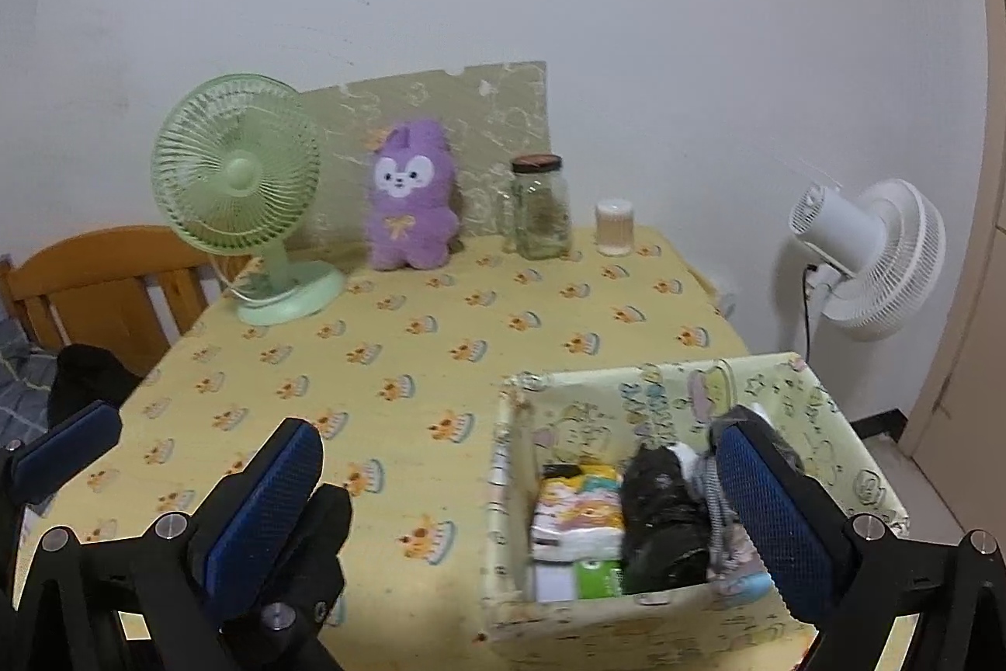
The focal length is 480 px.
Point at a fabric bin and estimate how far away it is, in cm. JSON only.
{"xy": [685, 620], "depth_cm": 15.0}
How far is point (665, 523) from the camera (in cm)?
20.5
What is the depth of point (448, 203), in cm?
70.0
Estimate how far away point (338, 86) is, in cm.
67.4
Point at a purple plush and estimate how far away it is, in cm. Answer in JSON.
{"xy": [410, 196], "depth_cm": 65.7}
